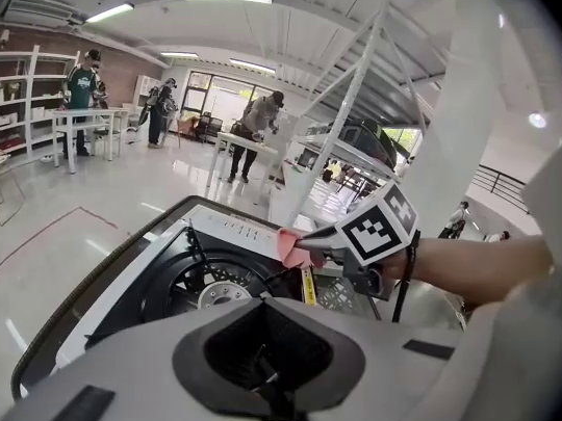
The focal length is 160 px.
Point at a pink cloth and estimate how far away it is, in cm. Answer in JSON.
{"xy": [295, 258], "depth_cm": 27.2}
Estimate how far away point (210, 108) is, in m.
4.070
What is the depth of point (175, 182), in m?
1.976
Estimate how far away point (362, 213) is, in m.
0.160
